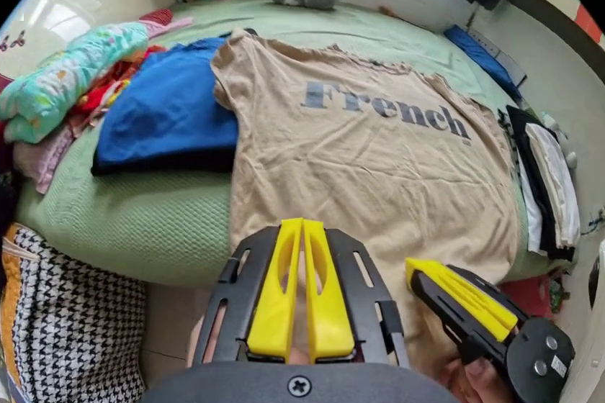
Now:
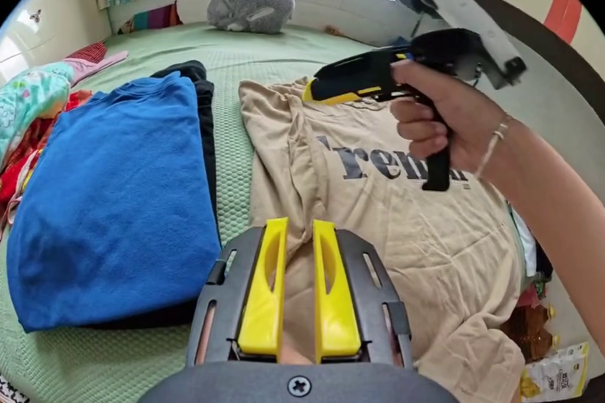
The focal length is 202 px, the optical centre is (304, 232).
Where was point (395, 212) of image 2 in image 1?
[381, 138]
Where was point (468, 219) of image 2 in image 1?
[458, 164]
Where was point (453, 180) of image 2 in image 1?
[452, 134]
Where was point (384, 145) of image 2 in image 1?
[389, 96]
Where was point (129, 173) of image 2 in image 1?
[199, 85]
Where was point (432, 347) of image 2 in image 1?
[387, 236]
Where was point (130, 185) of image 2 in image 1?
[199, 90]
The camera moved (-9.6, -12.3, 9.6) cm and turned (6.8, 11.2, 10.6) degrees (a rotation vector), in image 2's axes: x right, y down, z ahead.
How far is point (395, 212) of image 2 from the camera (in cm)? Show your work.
Same point in image 1: (381, 138)
Lens distortion: too large to triangulate
Estimated depth ≈ 28.4 cm
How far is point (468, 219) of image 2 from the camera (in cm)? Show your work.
Same point in image 1: (458, 164)
Lens distortion: too large to triangulate
Estimated depth ≈ 31.4 cm
